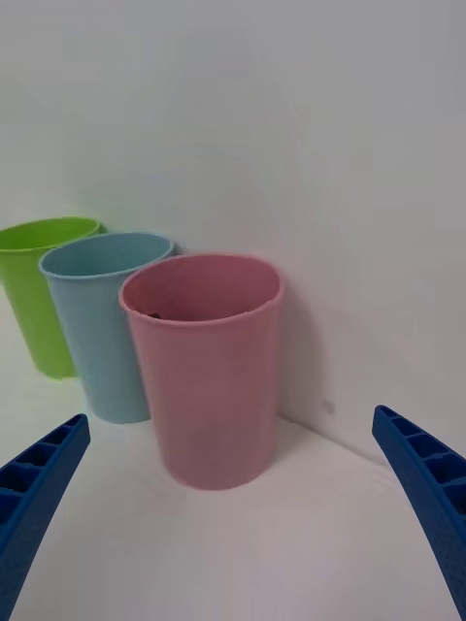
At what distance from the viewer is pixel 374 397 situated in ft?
1.364

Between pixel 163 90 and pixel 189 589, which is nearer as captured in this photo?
pixel 189 589

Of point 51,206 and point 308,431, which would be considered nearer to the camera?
point 308,431

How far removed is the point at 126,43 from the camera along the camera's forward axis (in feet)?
1.413

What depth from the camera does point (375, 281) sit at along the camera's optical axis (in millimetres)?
362

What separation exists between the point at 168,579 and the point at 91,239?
1.385 ft

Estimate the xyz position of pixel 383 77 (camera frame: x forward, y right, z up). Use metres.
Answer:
(0.290, 0.119, 0.182)

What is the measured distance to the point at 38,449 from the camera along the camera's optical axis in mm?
118

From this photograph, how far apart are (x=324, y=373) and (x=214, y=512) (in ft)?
0.641

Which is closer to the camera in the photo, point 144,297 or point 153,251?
point 144,297

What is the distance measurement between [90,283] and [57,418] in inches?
9.44

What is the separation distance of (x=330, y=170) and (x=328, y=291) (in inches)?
4.72

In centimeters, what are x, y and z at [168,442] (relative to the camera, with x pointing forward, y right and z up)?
(42.0, -6.7, -14.3)

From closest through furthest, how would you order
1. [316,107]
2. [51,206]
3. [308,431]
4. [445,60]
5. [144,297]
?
[445,60] < [316,107] < [144,297] < [308,431] < [51,206]

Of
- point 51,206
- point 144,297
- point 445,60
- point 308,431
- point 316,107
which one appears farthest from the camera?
point 51,206

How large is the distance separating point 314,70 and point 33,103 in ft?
1.572

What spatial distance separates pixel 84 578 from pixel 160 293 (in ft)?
0.957

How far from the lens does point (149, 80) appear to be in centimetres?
43.1

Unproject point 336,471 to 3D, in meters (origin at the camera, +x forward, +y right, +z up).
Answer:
(0.441, 0.125, -0.183)

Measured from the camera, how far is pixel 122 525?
395mm

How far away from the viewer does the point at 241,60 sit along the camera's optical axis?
0.355m

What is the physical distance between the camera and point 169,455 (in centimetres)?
43.1

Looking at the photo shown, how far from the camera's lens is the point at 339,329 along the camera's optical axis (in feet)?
1.338
